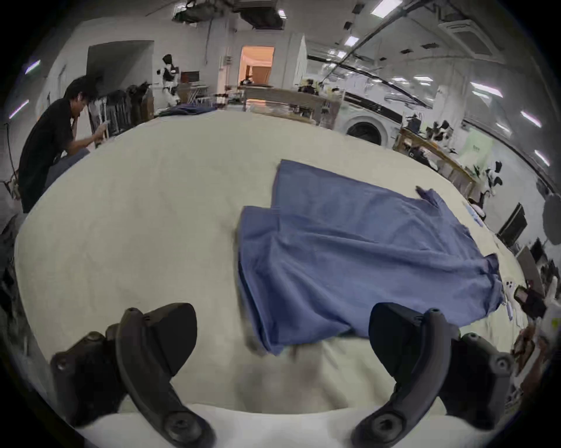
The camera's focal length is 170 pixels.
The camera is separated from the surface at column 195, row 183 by 0.243 meters.
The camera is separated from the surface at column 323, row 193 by 0.278 meters.
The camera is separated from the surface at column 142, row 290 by 0.121 meters.
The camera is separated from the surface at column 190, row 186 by 0.237 meters.
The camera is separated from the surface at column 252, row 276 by 0.159 meters.
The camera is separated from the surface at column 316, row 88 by 2.019 meters.
